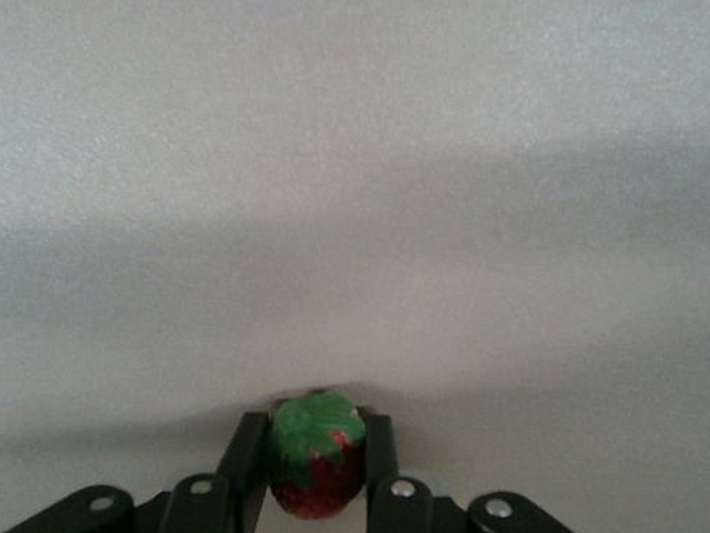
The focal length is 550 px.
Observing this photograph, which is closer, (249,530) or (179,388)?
(249,530)

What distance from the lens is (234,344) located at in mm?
161

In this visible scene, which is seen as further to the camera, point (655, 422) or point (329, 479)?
point (655, 422)

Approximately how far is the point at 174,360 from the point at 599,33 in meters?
0.149

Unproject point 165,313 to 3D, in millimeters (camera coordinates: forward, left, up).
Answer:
(159, 55, -14)

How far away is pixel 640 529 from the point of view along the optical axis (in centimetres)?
16.8

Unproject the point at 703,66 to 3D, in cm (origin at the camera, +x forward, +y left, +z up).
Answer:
(14.6, -9.3, 5.4)

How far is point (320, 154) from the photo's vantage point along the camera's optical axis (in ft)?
0.497

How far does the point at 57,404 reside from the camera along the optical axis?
0.540 feet

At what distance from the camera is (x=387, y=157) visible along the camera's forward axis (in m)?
0.151

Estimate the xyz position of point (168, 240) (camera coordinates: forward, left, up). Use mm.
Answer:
(156, 53, 7)

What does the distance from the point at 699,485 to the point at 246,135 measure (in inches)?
6.60

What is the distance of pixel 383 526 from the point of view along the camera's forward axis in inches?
4.08

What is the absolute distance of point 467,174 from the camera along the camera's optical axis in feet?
0.498

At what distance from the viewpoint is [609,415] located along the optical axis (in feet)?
0.532

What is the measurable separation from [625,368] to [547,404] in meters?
0.025

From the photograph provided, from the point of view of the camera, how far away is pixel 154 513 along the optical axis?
0.116 m

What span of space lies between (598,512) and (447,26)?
0.486 ft

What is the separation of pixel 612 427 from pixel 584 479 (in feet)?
0.060

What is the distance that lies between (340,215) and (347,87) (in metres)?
0.035
